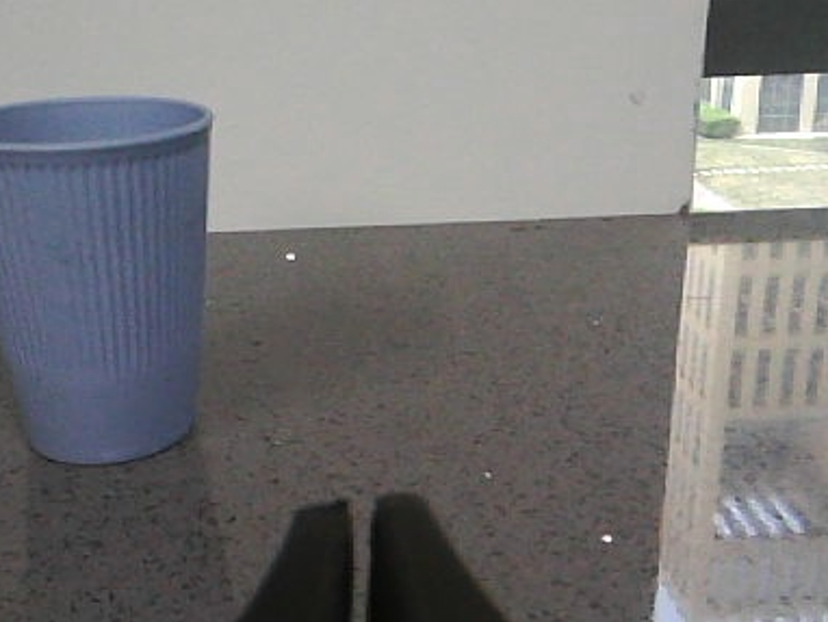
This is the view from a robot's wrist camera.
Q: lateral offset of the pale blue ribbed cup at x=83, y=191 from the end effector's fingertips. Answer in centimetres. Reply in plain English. Approximately 7.7 cm left.
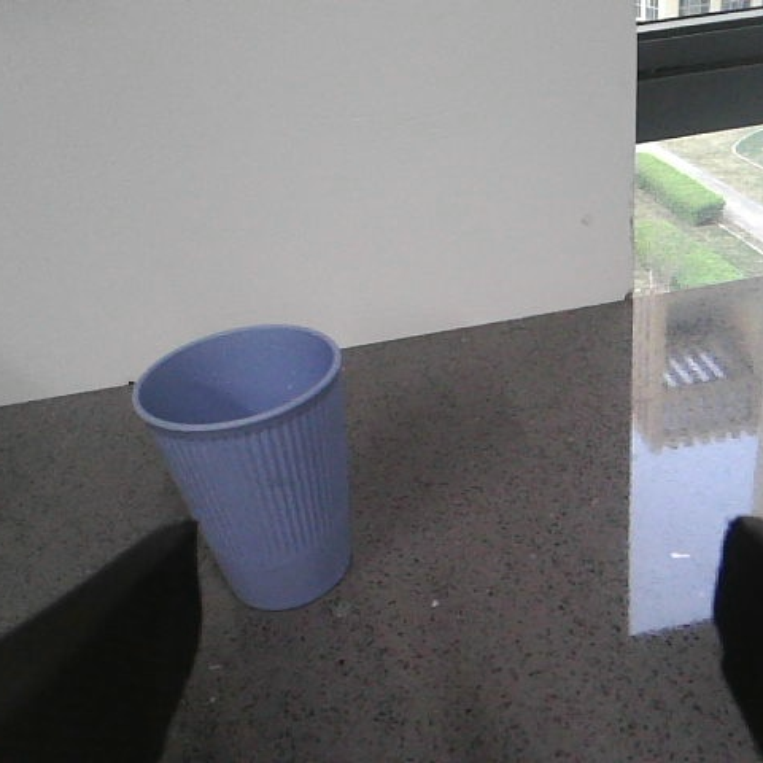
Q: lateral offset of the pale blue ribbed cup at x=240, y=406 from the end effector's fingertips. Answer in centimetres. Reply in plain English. Approximately 9.9 cm left.
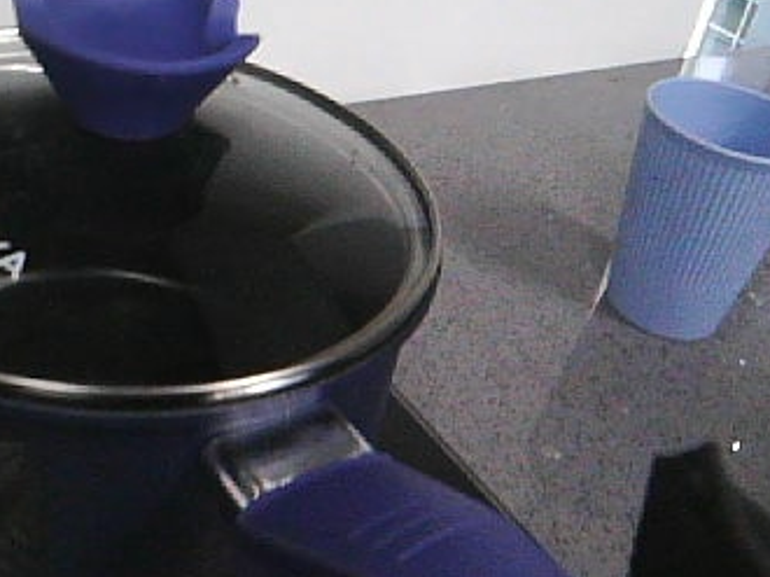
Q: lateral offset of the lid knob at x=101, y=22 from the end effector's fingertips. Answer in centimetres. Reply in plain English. Approximately 5.7 cm left.
